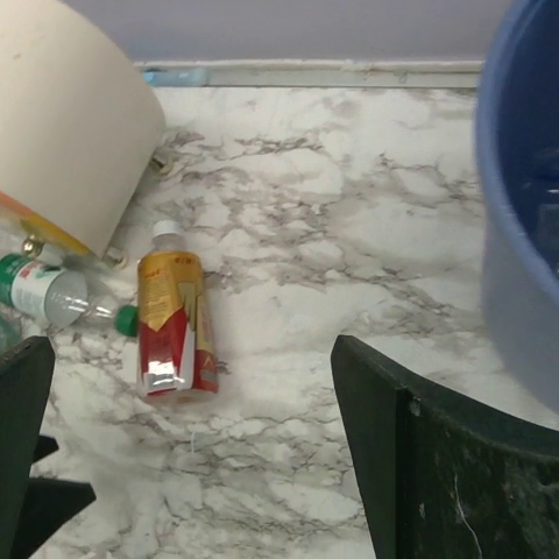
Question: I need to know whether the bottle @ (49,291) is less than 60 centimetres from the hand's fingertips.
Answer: Yep.

